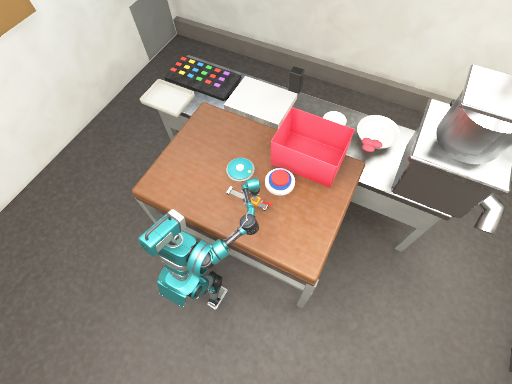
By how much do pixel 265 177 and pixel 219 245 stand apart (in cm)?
73.4

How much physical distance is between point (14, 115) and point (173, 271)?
7.969 ft

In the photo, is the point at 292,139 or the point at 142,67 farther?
the point at 142,67

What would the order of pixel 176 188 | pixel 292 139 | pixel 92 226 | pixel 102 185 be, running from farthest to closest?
1. pixel 102 185
2. pixel 92 226
3. pixel 292 139
4. pixel 176 188

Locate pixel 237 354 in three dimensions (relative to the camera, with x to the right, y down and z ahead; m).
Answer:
(-0.148, 1.303, 2.508)

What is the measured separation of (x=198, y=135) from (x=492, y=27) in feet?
9.21

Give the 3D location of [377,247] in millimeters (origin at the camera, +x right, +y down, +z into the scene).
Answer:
(1128, 515, 2905)

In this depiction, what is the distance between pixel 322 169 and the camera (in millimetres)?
2027

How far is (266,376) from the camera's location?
2.43 m

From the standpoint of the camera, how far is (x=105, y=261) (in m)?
2.92

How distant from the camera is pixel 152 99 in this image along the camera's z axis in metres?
2.72

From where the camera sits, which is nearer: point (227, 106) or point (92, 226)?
point (227, 106)

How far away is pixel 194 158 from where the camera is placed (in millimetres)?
2321

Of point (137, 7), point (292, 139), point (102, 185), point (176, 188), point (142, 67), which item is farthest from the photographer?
point (142, 67)

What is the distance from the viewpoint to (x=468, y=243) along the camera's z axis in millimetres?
2898

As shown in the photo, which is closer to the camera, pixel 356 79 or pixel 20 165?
pixel 20 165

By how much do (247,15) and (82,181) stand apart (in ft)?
9.15

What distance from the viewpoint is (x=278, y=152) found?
2107mm

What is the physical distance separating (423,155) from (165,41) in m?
3.93

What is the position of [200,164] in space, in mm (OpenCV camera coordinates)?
(-407, -202, 2293)

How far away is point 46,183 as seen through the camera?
3.36m

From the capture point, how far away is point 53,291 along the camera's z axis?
279.7cm

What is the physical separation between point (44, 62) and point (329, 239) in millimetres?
3121
